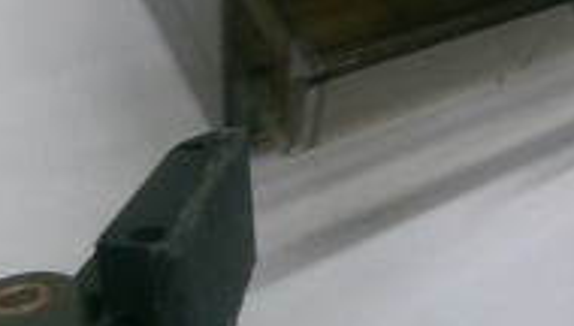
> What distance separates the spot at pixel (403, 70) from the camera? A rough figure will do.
approx. 16 centimetres
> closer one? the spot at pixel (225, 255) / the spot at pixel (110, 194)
the spot at pixel (225, 255)
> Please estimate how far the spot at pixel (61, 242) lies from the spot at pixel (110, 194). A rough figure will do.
approx. 2 centimetres
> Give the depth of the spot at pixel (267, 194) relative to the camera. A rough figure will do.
approx. 20 centimetres
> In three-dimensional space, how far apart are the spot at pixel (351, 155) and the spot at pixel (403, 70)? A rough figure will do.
approx. 6 centimetres
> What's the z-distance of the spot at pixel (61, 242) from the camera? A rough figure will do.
approx. 19 centimetres
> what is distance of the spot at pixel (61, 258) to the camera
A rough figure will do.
approx. 19 centimetres
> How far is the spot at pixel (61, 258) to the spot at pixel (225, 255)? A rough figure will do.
approx. 10 centimetres
